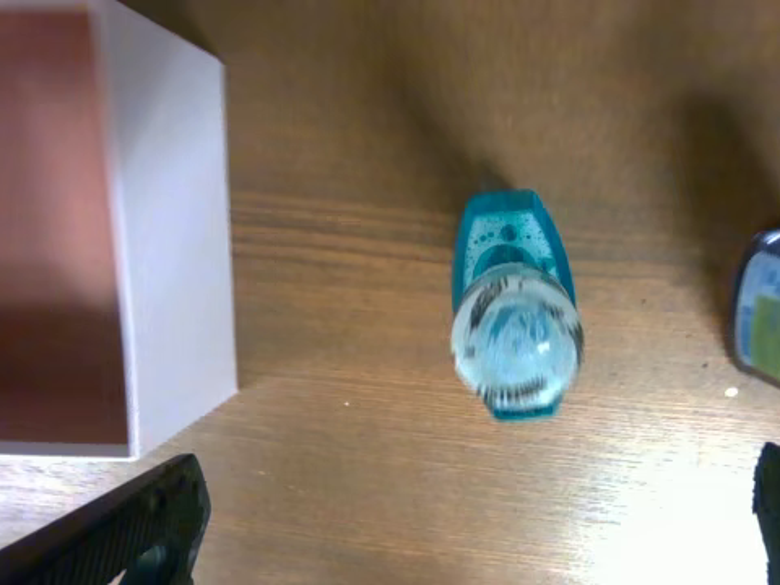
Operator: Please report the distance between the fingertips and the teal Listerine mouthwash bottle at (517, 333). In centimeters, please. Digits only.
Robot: 3.8
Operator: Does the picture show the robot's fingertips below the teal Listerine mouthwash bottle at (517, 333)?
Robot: yes
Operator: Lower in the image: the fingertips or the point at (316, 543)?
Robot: the point at (316, 543)
